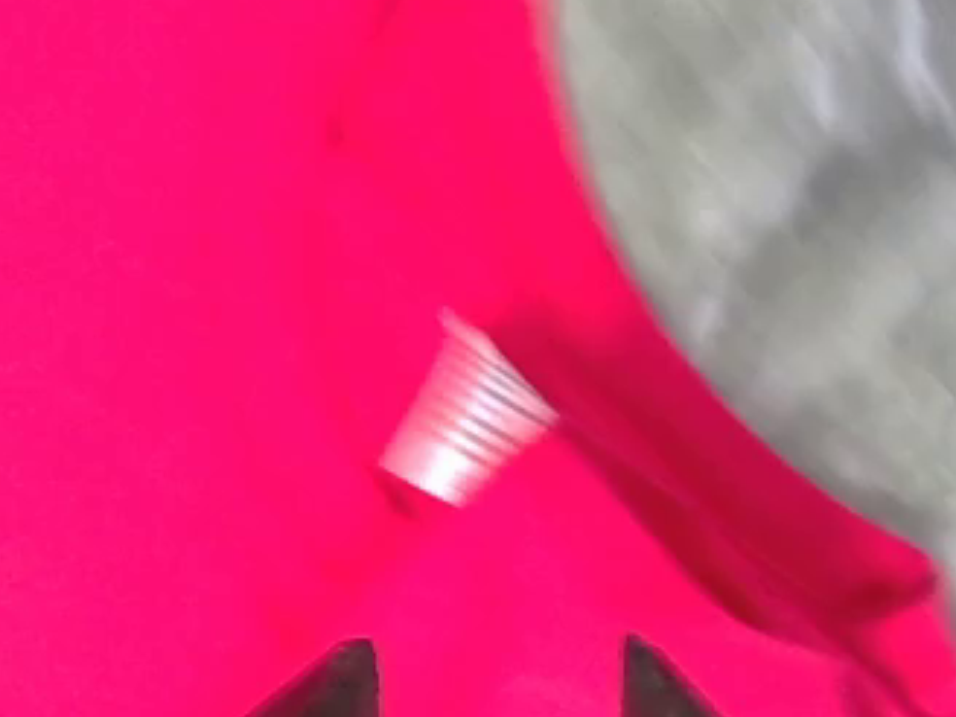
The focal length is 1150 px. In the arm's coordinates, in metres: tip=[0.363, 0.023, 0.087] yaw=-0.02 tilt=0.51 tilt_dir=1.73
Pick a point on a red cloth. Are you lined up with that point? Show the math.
Red cloth: at (42, 187)
Going straight down, the gripper lands at: (552, 482)
Error right in the picture ≈ -0.093 m
Error up in the picture ≈ 0.054 m
Picture right, in the arm's axes = (cos(yaw), sin(yaw)) = (cos(-0.02), sin(-0.02)) = (1.000, -0.020)
Picture up, in the arm's axes = (-sin(yaw), cos(yaw)) = (0.020, 1.000)
Move = error right · picture right + error up · picture up = -0.093 · (1.000, -0.020) + 0.054 · (0.020, 1.000) = (-0.092, 0.056) m
Target = tip + move = (0.363, 0.023) + (-0.092, 0.056) = (0.271, 0.079) m
Length of the move = √((-0.092)² + 0.056²) = 0.108 m
Lined up (within 0.02 m)? 0.108 ≥ 0.02, so no
